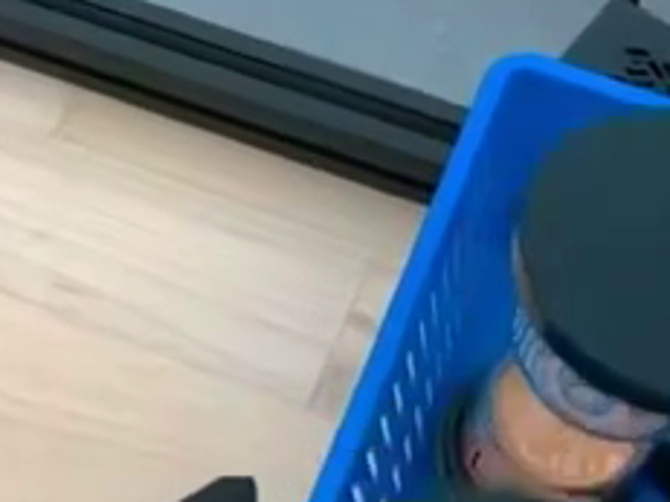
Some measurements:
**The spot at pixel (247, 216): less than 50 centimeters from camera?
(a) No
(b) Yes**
(b)

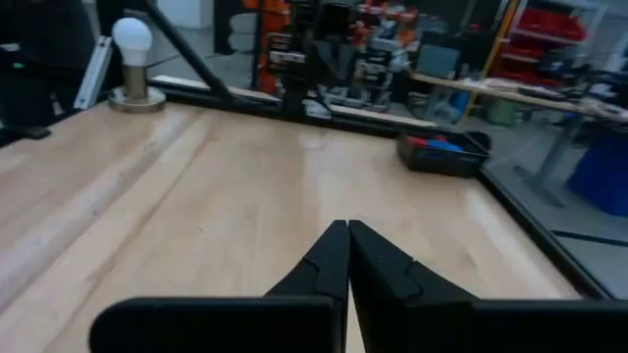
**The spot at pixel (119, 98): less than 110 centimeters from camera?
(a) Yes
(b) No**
(a)

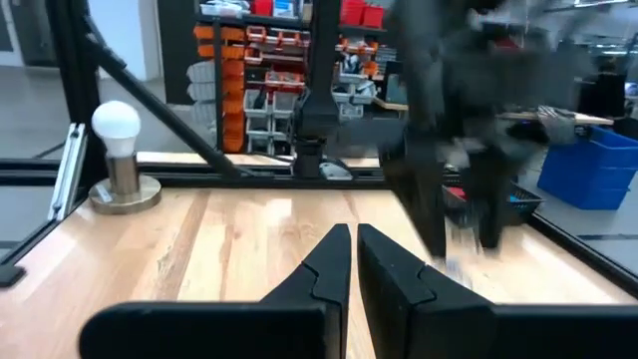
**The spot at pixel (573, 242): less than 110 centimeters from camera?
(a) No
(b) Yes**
(b)

